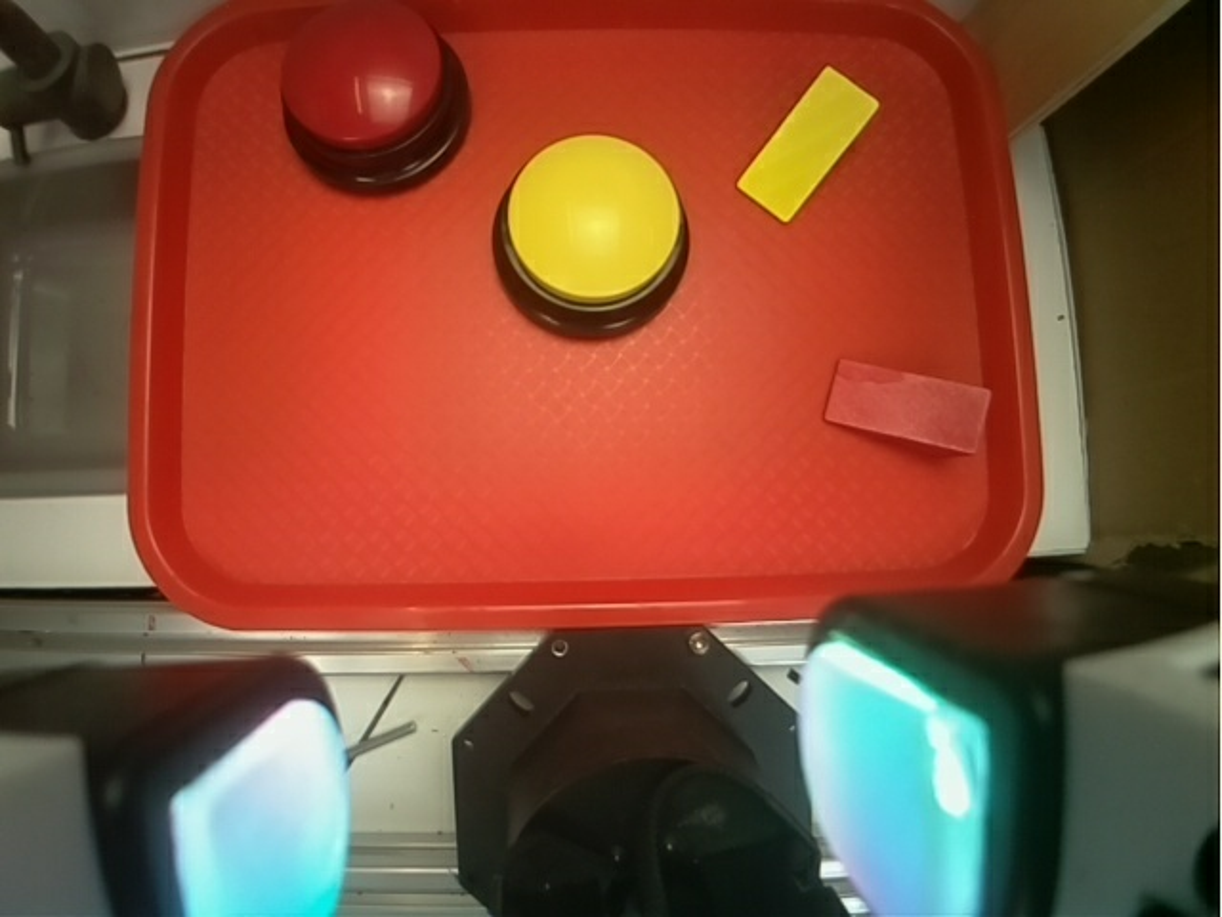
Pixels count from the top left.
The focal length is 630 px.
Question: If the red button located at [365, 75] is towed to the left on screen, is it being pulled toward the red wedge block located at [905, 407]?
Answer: No

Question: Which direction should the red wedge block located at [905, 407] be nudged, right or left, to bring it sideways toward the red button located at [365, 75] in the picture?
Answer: Left

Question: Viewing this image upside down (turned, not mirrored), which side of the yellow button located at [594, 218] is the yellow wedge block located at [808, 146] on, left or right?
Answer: Left

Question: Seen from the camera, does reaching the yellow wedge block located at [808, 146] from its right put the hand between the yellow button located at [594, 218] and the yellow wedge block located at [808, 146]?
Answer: No

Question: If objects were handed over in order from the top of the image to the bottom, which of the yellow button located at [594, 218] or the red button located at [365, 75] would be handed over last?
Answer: The yellow button

